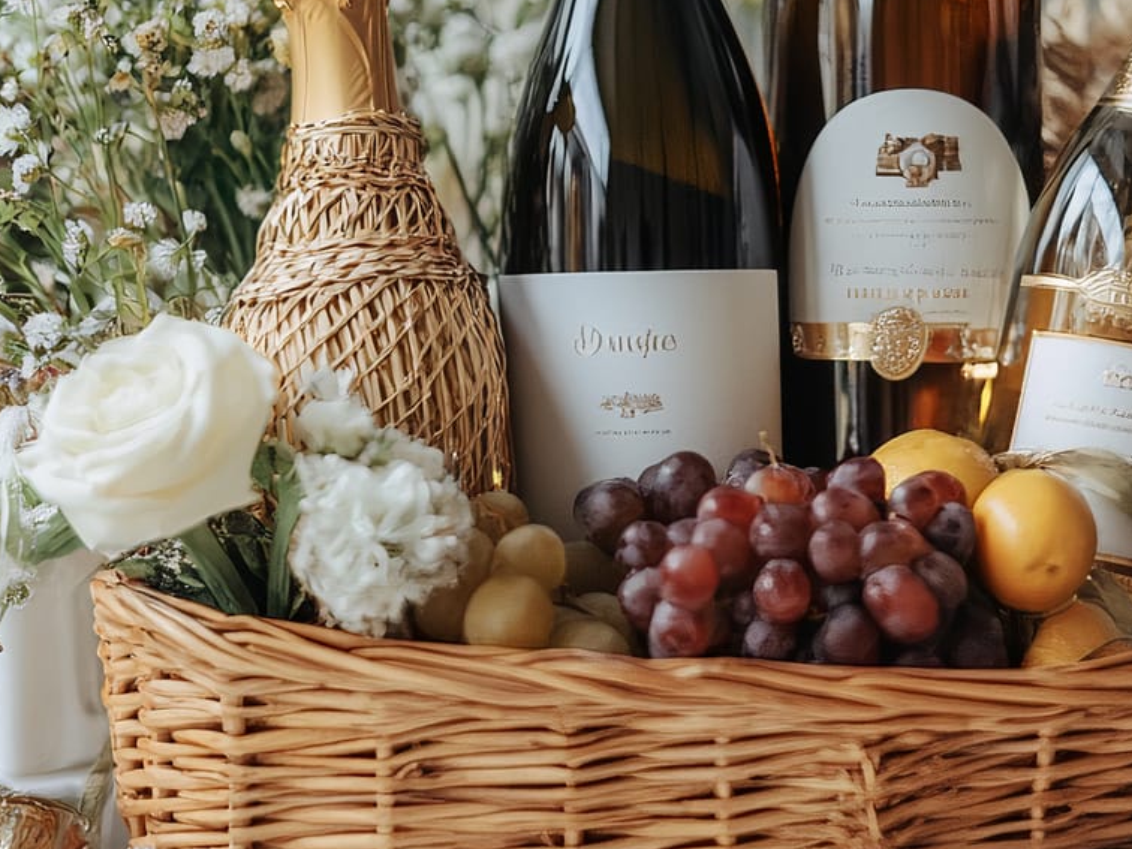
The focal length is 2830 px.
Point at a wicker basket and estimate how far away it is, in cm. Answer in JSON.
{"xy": [662, 827], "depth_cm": 74.3}
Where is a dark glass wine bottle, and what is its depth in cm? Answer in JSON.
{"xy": [902, 57], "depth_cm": 93.7}
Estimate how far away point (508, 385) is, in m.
0.88
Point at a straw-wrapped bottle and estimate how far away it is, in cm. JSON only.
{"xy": [366, 205], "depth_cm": 83.5}
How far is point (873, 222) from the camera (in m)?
0.90
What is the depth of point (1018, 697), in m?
0.73
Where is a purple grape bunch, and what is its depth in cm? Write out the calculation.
Location: (794, 562)
Edges: (575, 517), (996, 607)
Size in the image = sqrt((996 - 575)^2 + (607 - 517)^2) = 431 px
Real size ≈ 11.4 cm
Distance = focal length * real size / size in the image = 2830 * 11.4 / 431 = 74.9 cm
